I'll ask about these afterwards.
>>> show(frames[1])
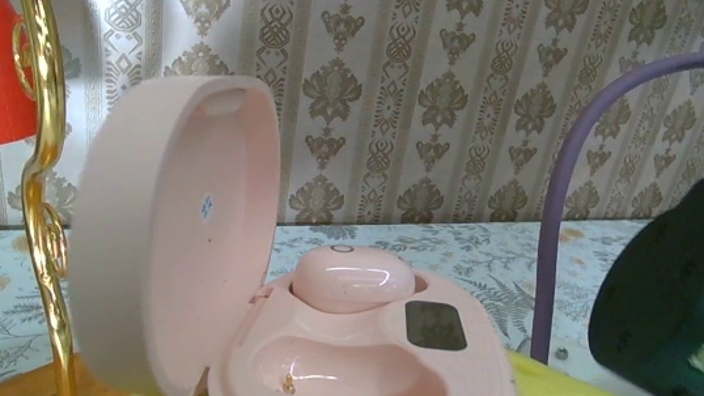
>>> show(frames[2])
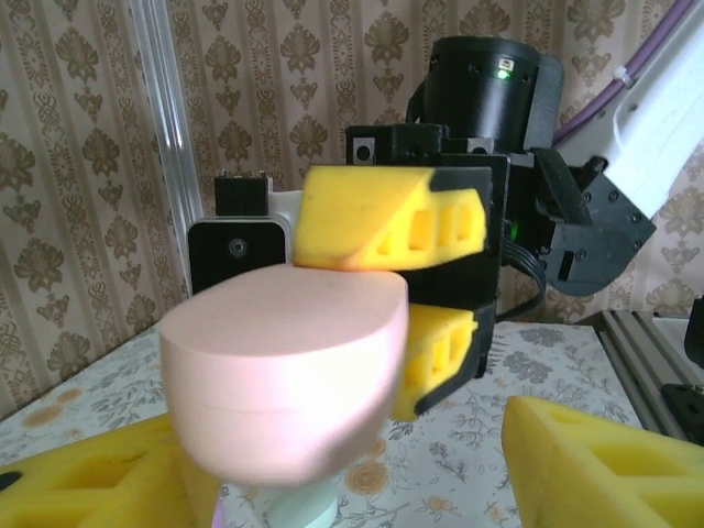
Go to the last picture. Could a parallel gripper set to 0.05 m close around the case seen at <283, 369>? Yes
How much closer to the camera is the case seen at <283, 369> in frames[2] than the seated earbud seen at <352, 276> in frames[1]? 0.024 m
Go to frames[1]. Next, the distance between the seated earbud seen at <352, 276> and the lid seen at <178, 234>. Roughly 0.028 m
